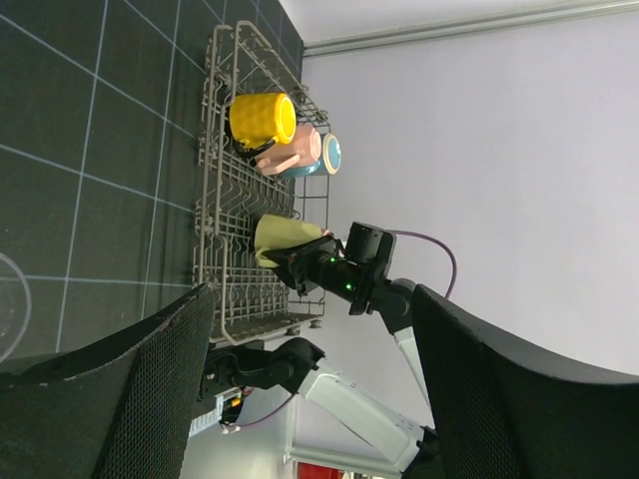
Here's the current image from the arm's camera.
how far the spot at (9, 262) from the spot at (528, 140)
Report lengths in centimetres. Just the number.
91.5
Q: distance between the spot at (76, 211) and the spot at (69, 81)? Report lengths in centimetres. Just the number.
12.8
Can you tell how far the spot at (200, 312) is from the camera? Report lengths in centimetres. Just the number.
12.1
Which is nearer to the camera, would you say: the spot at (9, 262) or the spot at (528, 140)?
spot at (9, 262)
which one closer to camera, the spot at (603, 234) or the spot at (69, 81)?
spot at (69, 81)
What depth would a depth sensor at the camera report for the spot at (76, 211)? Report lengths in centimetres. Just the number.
39.3
